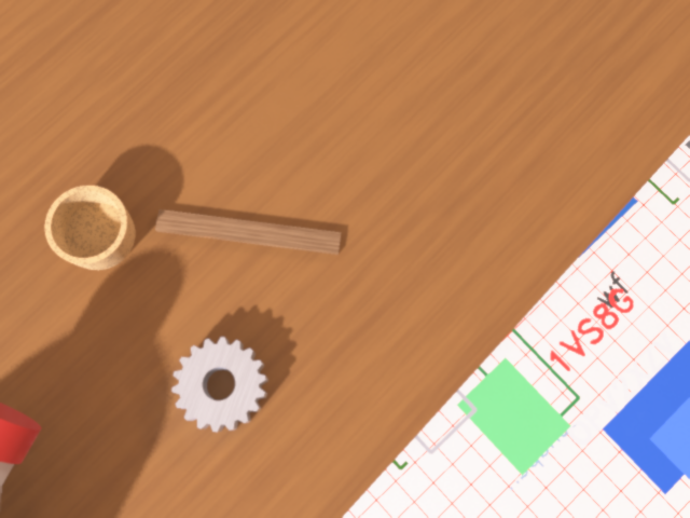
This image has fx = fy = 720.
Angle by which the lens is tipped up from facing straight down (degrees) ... 13
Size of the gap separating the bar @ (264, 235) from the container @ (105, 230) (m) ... 0.009
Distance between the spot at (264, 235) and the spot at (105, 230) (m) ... 0.067
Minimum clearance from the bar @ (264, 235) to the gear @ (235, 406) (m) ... 0.042
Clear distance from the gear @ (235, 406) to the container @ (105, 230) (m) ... 0.049
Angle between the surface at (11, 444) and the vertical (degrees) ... 34
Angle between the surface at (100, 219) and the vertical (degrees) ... 90
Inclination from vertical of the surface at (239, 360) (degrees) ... 90
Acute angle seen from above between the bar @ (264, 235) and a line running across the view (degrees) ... 7
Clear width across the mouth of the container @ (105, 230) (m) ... 0.028
